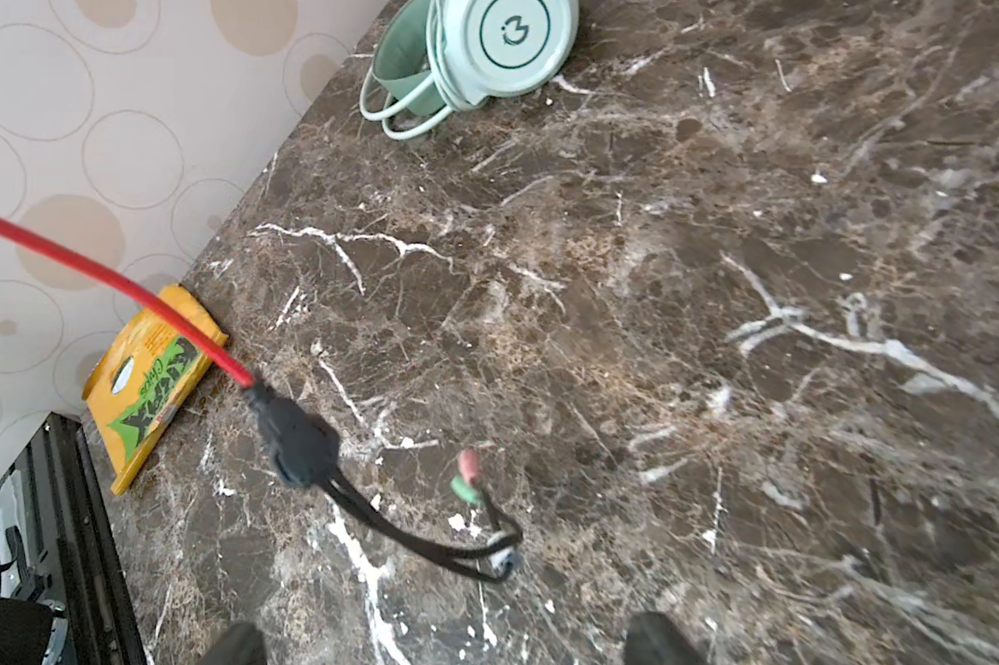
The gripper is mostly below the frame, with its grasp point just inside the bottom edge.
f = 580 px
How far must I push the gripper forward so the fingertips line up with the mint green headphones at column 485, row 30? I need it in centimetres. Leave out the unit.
39.6
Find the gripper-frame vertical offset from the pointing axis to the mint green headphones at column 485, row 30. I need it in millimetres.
up 74
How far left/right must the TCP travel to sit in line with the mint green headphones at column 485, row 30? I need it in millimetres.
right 33
